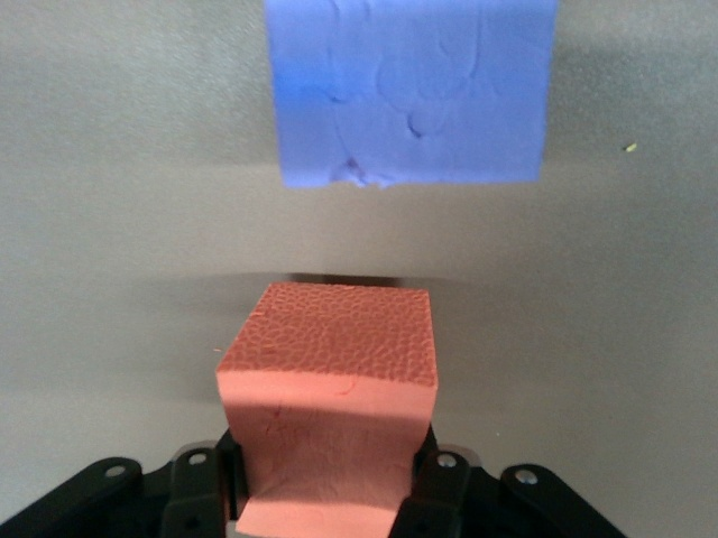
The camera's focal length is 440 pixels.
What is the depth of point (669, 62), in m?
0.141
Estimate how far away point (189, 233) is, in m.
0.172
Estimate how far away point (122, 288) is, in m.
0.183
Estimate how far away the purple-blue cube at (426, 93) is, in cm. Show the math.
True size ≈ 5.9 cm
Opposite edges: (273, 93), (546, 93)
Size in the image = 546 - 273 = 273 px
Distance = focal length × true size / size in the image = 440 × 5.9 / 273 = 9.5 cm
